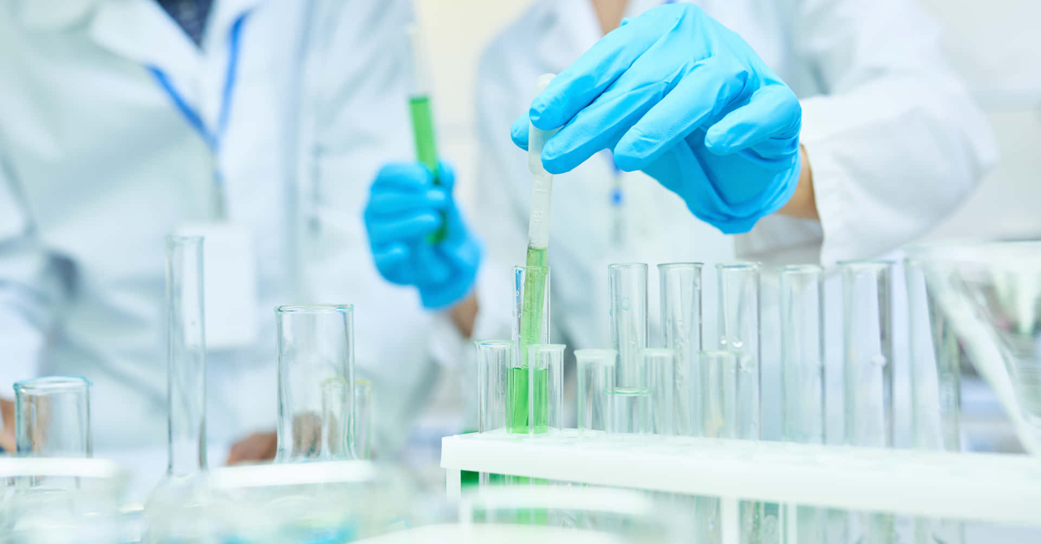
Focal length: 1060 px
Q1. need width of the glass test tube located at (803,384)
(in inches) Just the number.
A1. 0.7

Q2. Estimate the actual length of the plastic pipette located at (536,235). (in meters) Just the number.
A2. 0.140

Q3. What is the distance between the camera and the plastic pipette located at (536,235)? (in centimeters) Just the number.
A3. 50.8

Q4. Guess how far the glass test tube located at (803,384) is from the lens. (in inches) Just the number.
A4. 18.8

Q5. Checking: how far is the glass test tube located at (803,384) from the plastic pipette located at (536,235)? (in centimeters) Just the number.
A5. 14.1

